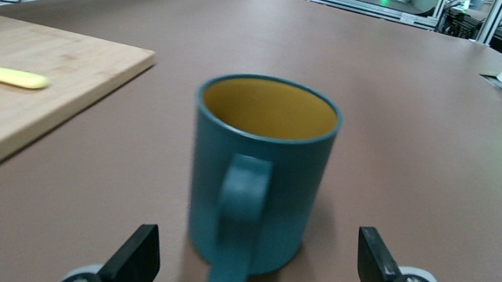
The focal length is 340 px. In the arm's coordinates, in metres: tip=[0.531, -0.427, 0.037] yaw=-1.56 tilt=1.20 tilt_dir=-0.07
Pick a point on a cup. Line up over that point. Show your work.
Cup: at (270, 177)
Going straight down, the gripper lands at: (260, 233)
Error right in the picture ≈ -0.001 m
Error up in the picture ≈ 0.002 m
Picture right, in the arm's axes = (cos(yaw), sin(yaw)) = (cos(-1.56), sin(-1.56)) = (0.011, -1.000)
Picture up, in the arm's axes = (-sin(yaw), cos(yaw)) = (1.000, 0.011)
Move = error right × picture right + error up × picture up = -0.001 × (0.011, -1.000) + 0.002 × (1.000, 0.011) = (0.002, 0.001) m
Goal = tip + move = (0.531, -0.427) + (0.002, 0.001) = (0.533, -0.426) m
Distance to move = √(0.002² + 0.001²) = 0.002 m
Lined up already (within 0.02 m)? 0.002 < 0.02, so yes
